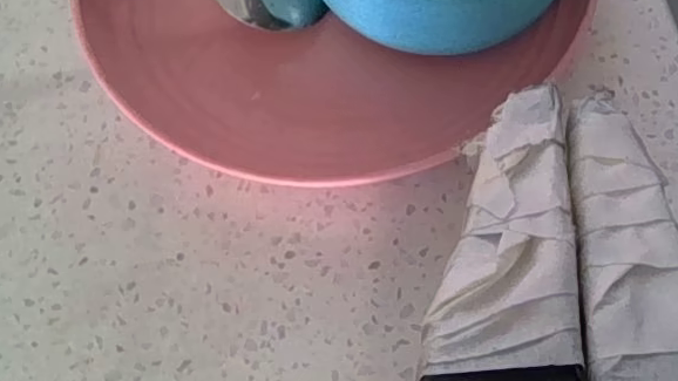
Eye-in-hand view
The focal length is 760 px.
Estimate the distance that separates the spot at (316, 251) and the desk at (198, 324). [centimetres] No need to be exact. Digits only.

5

Is the desk at (198, 324) or is the spot at (31, 93) the farther one from the camera?

spot at (31, 93)

Depth to the spot at (0, 276), please. [centimetres] No need to be exact. Digits only.

30

